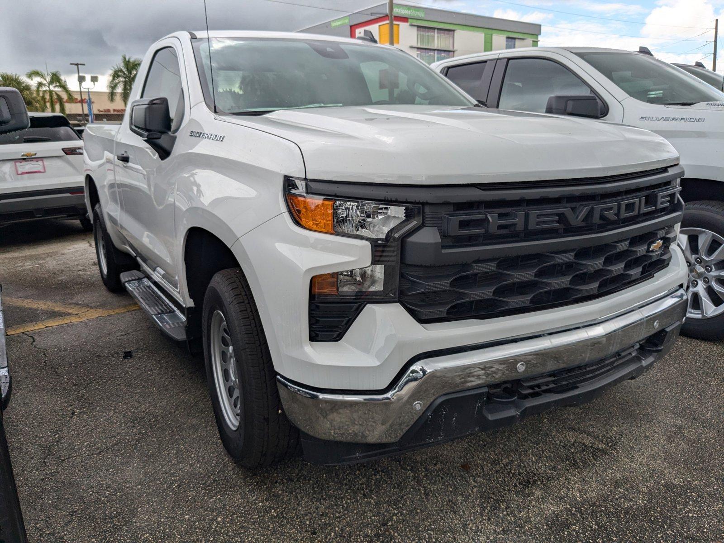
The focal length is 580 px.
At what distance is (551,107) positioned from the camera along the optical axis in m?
3.42

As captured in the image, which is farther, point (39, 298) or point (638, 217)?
point (39, 298)

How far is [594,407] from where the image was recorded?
306cm

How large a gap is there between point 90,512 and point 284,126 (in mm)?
1721

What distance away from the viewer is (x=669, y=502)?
2299 mm

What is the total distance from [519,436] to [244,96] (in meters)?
2.16

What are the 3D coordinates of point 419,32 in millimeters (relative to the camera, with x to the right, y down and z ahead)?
(5185, -21492, 51938)

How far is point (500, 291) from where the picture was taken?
6.54 ft

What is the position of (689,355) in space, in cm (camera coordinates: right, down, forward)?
(208, 54, 368)

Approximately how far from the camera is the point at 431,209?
6.06 ft

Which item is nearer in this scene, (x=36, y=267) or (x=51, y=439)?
(x=51, y=439)

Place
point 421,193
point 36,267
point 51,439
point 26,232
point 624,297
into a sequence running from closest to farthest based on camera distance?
1. point 421,193
2. point 624,297
3. point 51,439
4. point 36,267
5. point 26,232

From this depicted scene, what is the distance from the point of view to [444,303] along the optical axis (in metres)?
1.89

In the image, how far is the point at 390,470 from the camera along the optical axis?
255 cm

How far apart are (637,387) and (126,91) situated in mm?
33084

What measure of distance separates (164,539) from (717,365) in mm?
3246

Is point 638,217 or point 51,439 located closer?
point 638,217

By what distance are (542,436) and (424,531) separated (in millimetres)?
904

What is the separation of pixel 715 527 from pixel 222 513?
1.87 meters

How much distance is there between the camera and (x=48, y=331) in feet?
14.5

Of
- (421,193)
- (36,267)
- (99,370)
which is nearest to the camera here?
(421,193)

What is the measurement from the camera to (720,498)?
2312 millimetres

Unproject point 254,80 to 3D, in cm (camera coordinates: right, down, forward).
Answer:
(-56, -99, 300)
